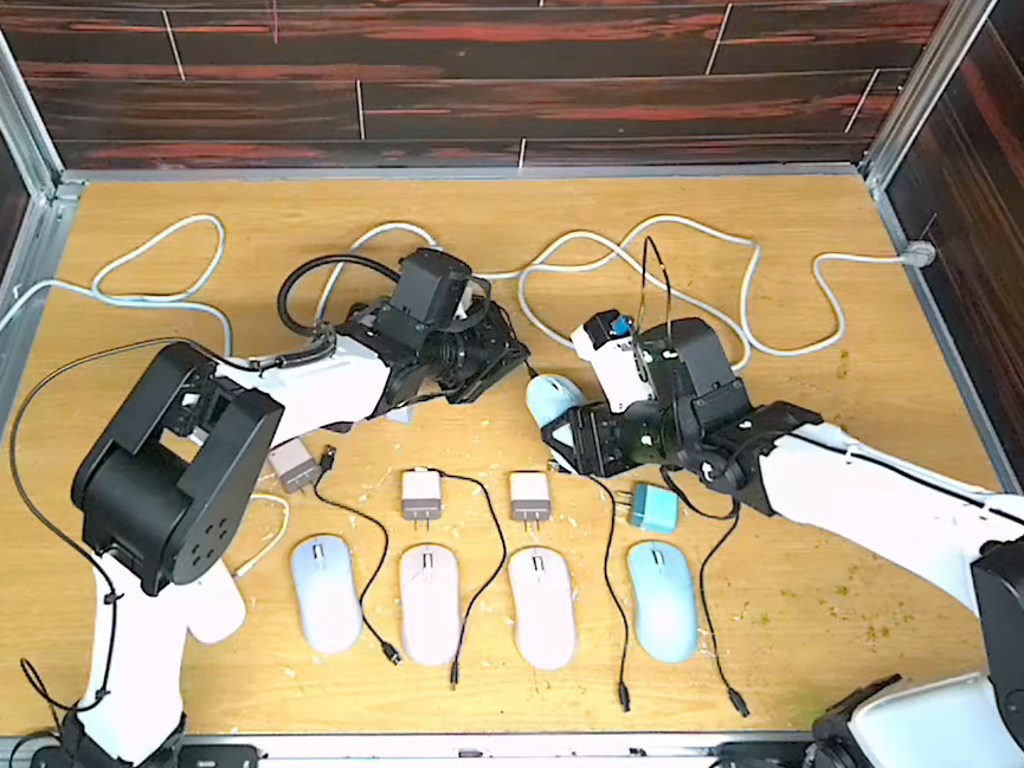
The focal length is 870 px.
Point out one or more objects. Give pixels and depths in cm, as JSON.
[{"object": "grey blue mouse", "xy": [665, 615], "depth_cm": 83.3}, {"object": "white wireless mouse", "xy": [231, 606], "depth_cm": 85.0}, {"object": "white mouse", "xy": [322, 567], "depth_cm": 84.7}, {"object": "pink mouse", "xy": [547, 627], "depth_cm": 83.4}]
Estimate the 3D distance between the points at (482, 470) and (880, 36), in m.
0.73
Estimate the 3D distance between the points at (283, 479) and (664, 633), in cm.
40.8
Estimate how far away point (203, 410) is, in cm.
58.0
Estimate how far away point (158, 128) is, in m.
1.19
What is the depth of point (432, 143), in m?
1.22
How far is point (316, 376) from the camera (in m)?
0.63
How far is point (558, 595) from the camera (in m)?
0.84
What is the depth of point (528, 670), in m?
0.82
